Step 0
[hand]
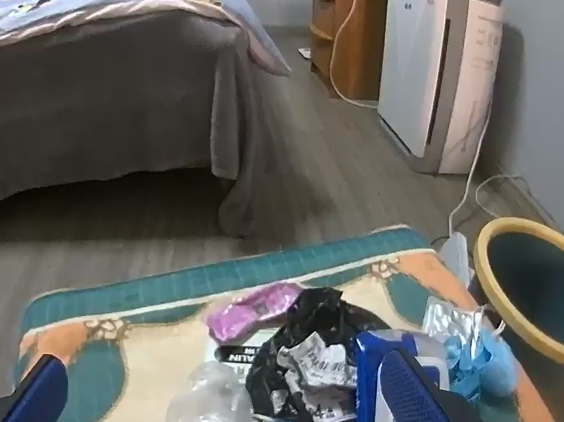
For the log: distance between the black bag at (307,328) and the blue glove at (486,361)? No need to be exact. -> Approximately 18 cm.
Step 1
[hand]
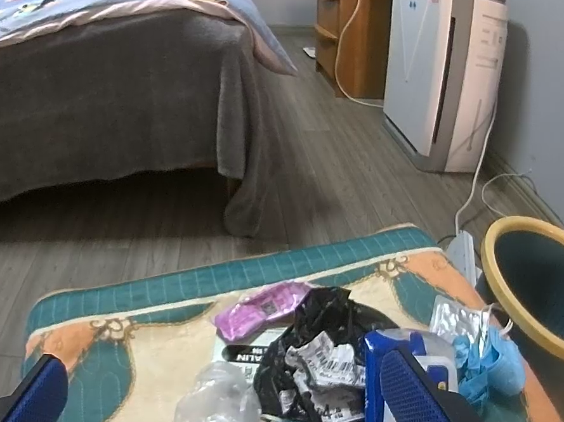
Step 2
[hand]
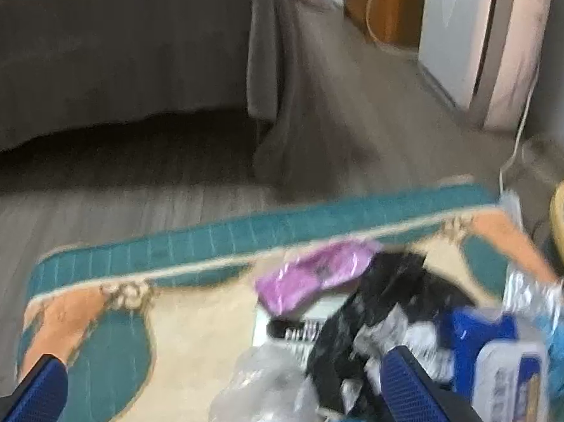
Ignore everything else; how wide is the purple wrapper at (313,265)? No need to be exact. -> Approximately 3 cm.
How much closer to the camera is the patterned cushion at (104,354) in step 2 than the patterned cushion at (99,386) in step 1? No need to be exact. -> 5 cm.
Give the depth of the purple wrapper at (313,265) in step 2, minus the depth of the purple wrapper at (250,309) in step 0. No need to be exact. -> -8 cm.
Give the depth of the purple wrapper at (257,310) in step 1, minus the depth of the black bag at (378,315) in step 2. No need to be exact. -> 14 cm.
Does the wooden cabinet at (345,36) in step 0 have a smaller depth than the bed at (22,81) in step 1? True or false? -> False.
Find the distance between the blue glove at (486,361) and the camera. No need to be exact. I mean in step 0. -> Approximately 29 cm.
